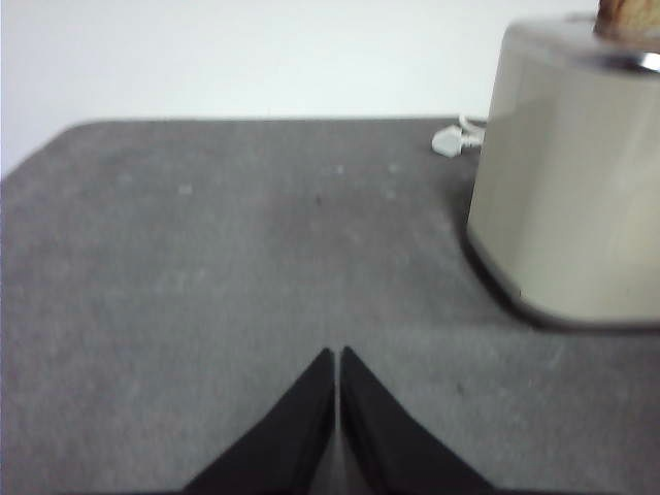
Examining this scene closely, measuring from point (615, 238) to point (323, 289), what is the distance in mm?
194

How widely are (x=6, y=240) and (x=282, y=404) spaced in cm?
42.5

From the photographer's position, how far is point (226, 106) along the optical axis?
0.700 meters

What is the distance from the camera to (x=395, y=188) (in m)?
0.512

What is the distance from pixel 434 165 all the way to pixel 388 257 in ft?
0.699

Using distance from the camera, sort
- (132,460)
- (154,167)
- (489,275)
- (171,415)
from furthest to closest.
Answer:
(154,167), (489,275), (171,415), (132,460)

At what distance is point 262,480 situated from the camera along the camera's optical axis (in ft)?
0.225

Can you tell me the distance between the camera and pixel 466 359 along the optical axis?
0.976ft

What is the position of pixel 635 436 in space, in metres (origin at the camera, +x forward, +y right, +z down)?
(0.252, 0.160, 0.101)

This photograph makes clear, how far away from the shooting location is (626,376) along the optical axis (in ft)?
0.943

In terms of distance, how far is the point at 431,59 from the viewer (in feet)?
2.274

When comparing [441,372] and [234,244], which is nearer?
[441,372]

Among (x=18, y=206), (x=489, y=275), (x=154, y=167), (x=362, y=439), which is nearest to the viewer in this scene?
(x=362, y=439)

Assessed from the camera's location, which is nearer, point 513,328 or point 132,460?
point 132,460

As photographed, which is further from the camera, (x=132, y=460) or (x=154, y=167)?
(x=154, y=167)

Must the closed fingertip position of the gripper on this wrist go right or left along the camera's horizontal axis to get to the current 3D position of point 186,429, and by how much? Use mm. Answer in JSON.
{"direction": "left", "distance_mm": 82}

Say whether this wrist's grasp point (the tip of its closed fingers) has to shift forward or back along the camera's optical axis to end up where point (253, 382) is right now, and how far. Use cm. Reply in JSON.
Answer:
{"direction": "forward", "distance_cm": 15.7}

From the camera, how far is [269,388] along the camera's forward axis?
0.907 ft

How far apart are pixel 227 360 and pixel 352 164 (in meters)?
0.331

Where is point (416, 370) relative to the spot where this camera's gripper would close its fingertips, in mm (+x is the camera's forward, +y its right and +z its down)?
(166, 47, 46)

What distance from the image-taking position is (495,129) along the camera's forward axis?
13.02 inches

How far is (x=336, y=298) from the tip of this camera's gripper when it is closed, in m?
0.225

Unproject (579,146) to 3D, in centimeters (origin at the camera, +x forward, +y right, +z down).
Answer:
(24.9, 12.8, -5.4)

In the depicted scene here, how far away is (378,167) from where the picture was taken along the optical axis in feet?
1.835

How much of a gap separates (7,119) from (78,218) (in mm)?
362

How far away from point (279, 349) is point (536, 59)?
231mm

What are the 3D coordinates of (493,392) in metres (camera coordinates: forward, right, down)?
(0.276, 0.091, 0.085)
